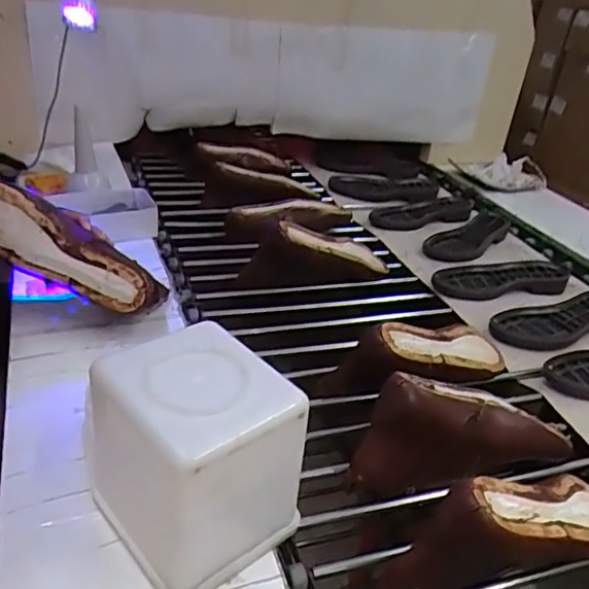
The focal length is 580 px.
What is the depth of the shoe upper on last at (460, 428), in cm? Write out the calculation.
Edge pixels: (353, 482), (569, 437)
Physical size ~ 25.8 cm
Size in pixels = sqrt((569 - 353)**2 + (482 - 437)**2) = 221 px
Depth = focal length * physical size / size in pixels = 580 * 25.8 / 221 = 67.7 cm
